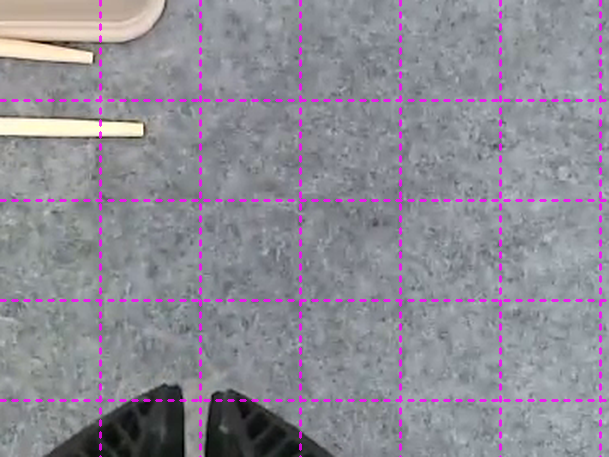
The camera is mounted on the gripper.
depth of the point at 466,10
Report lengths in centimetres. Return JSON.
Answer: {"estimate_cm": 28.7}
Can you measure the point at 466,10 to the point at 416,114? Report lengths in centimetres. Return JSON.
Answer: {"estimate_cm": 4.6}
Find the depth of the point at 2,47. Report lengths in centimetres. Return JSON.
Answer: {"estimate_cm": 23.7}
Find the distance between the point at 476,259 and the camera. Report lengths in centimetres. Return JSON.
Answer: {"estimate_cm": 26.7}
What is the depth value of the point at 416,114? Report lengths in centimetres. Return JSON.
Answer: {"estimate_cm": 27.3}
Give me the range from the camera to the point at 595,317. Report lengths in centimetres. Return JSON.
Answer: {"estimate_cm": 27.3}
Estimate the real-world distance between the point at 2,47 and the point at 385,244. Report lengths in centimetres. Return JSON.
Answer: {"estimate_cm": 14.3}
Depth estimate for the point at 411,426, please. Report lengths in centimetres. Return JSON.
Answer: {"estimate_cm": 24.8}
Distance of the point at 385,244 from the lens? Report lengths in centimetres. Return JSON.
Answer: {"estimate_cm": 26.0}
